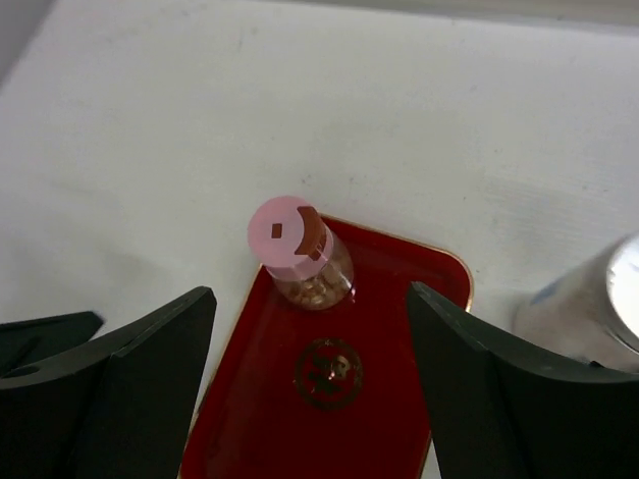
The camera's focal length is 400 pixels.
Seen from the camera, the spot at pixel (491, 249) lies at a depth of 32.3 cm.
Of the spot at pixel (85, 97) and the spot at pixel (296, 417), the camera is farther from the spot at pixel (85, 97).
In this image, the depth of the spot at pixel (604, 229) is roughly 31.2 cm.
